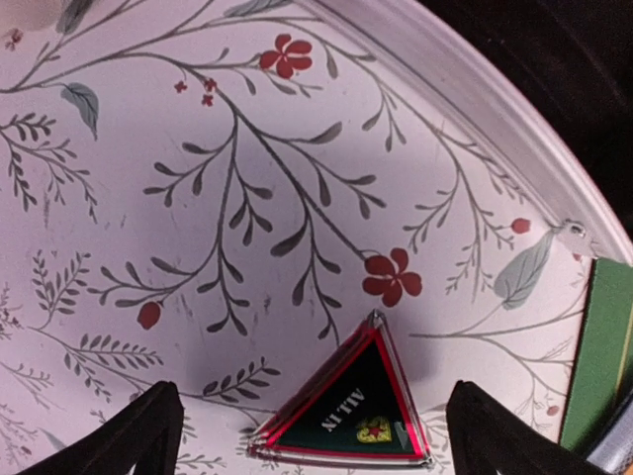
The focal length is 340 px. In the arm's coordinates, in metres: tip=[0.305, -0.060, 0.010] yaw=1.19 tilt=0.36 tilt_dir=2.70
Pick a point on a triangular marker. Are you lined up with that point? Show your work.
Triangular marker: at (352, 416)
Going straight down, the gripper lands at: (314, 392)
Offset right in the image ≈ 0.012 m
Offset up in the image ≈ -0.009 m
Image right, in the arm's axes = (cos(yaw), sin(yaw)) = (cos(1.19), sin(1.19)) = (0.372, 0.928)
Image up, in the arm's axes = (-sin(yaw), cos(yaw)) = (-0.928, 0.372)
Move = offset right × image right + offset up × image up = 0.012 × (0.372, 0.928) + (-0.009) × (-0.928, 0.372) = (0.013, 0.008) m
New position = tip + move = (0.305, -0.060) + (0.013, 0.008) = (0.318, -0.052) m
Length of the move = √(0.013² + 0.008²) = 0.015 m
Lined up (within 0.02 m)? 0.015 < 0.02, so yes
